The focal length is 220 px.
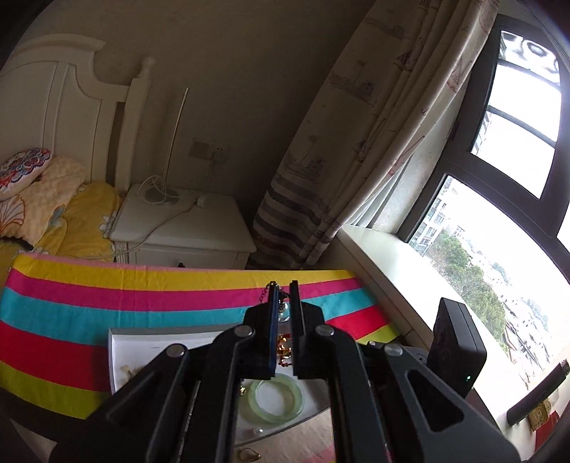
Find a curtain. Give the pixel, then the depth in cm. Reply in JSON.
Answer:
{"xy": [356, 142], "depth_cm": 67.8}

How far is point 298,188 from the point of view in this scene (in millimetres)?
806

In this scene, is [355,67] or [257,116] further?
[257,116]

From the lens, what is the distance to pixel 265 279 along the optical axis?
458 millimetres

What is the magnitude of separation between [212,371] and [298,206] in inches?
31.28

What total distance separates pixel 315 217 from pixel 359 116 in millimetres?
412

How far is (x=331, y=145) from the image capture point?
0.74m

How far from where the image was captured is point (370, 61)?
1.948 feet

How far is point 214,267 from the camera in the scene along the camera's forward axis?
30.49 inches

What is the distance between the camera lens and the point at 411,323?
44.7 centimetres

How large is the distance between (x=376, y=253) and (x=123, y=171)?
40.68 inches

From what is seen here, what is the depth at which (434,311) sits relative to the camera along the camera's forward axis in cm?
47.5

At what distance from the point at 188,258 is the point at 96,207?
1.381ft

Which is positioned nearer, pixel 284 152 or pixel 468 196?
pixel 468 196

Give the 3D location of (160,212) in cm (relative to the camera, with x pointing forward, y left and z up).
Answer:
(72.5, 46.2, 7.8)

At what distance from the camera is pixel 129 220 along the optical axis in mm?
615

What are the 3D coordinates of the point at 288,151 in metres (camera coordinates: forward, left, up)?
(0.819, -0.018, 0.324)

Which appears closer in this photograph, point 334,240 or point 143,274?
point 143,274
